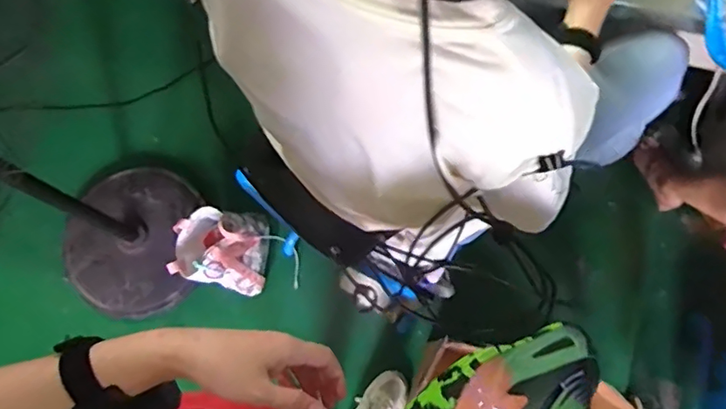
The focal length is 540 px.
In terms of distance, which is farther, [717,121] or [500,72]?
[717,121]

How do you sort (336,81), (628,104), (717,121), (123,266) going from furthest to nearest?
(123,266)
(717,121)
(628,104)
(336,81)

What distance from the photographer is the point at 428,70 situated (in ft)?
1.262

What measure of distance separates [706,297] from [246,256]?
1.103 metres

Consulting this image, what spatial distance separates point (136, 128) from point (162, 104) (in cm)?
10.2

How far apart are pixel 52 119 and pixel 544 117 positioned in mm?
928

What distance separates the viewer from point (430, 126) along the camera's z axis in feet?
1.382

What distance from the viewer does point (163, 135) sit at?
1530mm

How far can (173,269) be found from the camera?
4.343 feet

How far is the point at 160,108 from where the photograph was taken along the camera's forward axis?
152.2 centimetres

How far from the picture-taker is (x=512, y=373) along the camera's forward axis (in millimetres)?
389

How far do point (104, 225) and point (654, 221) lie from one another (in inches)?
57.12

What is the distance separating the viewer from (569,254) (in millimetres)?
1377

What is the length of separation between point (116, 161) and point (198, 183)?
0.236 m

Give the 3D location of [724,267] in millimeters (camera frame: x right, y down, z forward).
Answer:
(843, 147, 1259)

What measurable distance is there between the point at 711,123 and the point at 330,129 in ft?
3.724

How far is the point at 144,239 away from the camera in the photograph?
4.792 feet

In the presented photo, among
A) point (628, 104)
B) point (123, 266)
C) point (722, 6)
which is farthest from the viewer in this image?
point (123, 266)

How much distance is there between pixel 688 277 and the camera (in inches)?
51.87

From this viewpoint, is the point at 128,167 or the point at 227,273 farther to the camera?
the point at 128,167

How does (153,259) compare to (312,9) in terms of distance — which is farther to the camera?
(153,259)

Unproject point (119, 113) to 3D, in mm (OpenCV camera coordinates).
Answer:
(-675, -252, 1496)

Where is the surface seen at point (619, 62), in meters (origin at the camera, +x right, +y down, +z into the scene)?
(0.365, -0.202, 0.771)
